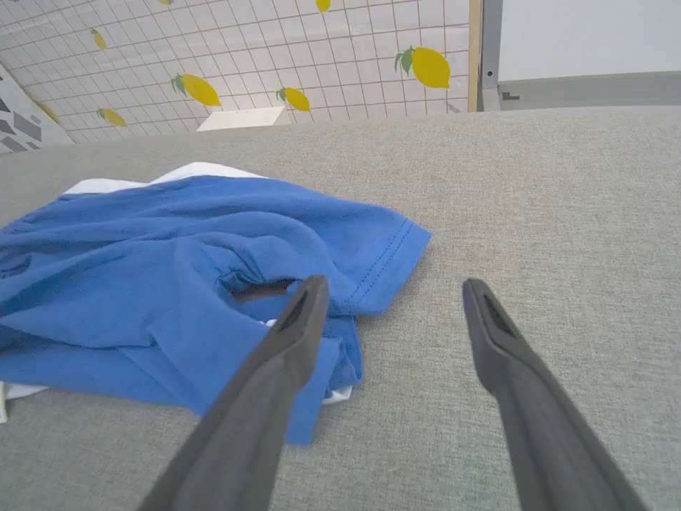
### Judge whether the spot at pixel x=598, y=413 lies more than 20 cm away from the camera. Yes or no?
no

